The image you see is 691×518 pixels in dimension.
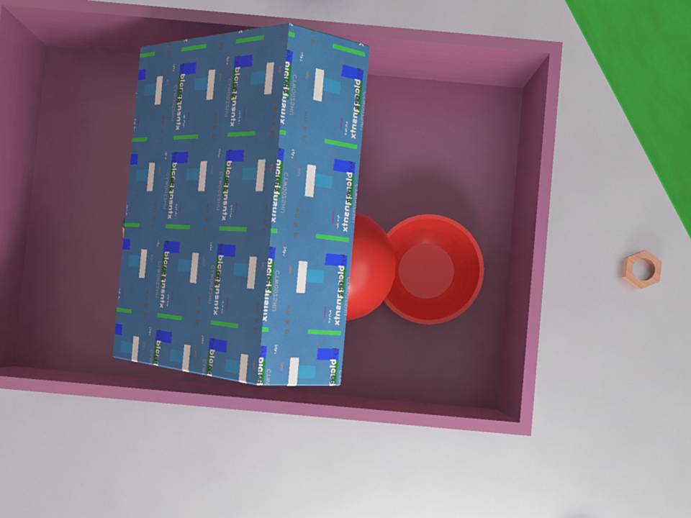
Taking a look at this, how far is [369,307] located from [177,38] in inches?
9.21

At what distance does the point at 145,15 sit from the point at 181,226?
154 millimetres

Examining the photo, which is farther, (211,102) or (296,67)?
(211,102)

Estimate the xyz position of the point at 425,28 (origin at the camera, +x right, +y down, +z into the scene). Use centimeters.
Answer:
(6.1, -17.6, 90.0)

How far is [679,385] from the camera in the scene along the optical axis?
88.6 centimetres

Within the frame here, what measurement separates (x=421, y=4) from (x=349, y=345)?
0.266 metres

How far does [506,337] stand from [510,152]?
14.1 cm

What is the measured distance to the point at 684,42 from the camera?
1347 mm

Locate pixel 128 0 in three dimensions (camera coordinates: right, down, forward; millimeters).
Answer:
(-166, -198, 901)

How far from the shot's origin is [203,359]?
700 millimetres

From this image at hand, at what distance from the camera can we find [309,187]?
681mm

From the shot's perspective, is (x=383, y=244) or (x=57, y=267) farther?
(x=57, y=267)

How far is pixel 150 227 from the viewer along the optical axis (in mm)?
752

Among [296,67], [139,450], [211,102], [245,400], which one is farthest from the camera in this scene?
[139,450]

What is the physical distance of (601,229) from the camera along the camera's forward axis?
0.892m

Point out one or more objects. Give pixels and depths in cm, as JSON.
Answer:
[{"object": "bowl", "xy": [433, 269], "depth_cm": 88.3}]

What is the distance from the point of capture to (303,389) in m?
0.882

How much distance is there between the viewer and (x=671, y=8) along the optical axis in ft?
4.378
